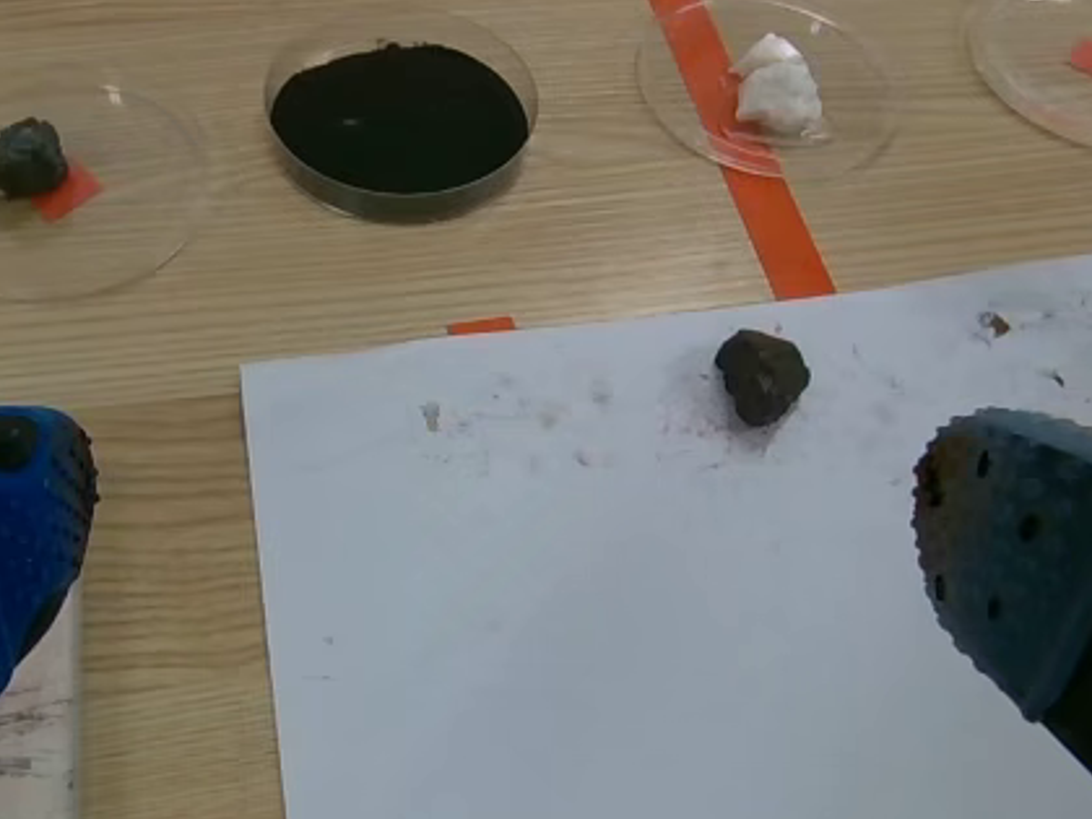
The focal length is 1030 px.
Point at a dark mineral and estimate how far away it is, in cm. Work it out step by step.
Location: (765, 373)
Edges: (741, 330), (783, 414)
Size in pixels = √((783 - 741)² + (414 - 330)²) = 94 px
Physical size ≈ 2.6 cm
Distance from the camera = focal length × physical size / size in pixels = 1030 × 2.6 / 94 = 28.5 cm
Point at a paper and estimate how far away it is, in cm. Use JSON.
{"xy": [656, 781], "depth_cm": 23.7}
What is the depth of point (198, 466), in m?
0.272
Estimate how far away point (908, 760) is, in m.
0.242
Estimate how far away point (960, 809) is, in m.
0.237
